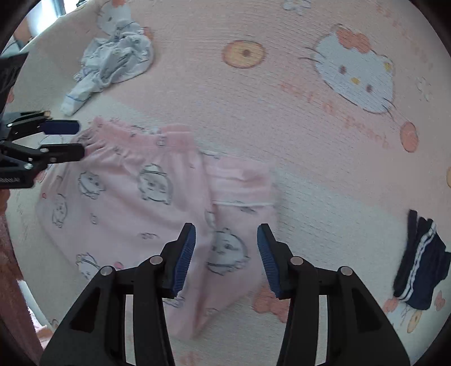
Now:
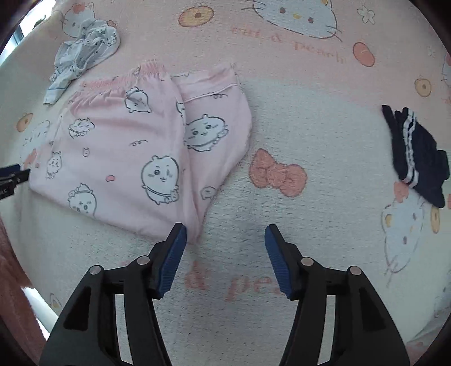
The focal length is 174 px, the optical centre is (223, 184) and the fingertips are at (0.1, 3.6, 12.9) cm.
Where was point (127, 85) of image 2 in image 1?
[148, 156]
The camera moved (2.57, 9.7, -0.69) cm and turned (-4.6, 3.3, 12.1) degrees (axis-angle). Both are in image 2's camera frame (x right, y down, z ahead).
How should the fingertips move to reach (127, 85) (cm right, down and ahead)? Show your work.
In image 1: (148, 156)
Lens distortion: too large to triangulate
Depth ≈ 17.9 cm
Right of the camera ≈ -12.9 cm
Down from the camera ≈ -13.4 cm
Offset = (right, down, depth) - fingertips = (-12.9, -13.4, 17.9) - (0.1, 3.6, 12.9) = (-13.0, -17.0, 5.0) cm
Is that point where the fingertips would close? no
